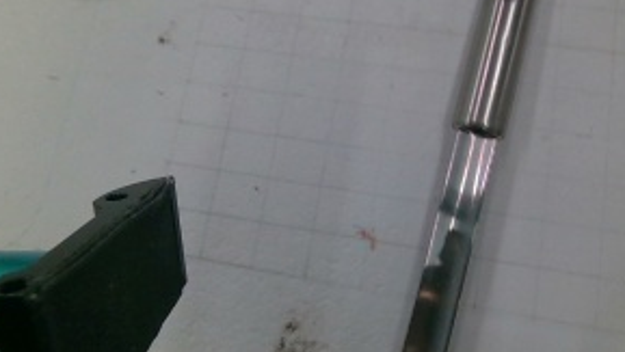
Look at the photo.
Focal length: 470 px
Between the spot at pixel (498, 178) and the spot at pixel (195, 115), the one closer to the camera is the spot at pixel (498, 178).
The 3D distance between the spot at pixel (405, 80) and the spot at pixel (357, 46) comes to 1.1 inches.
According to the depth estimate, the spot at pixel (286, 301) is 8.0 inches from the camera.
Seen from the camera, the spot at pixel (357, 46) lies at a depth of 8.5 inches.
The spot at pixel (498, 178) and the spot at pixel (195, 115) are 5.5 inches apart.
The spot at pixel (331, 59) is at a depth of 8.6 inches.
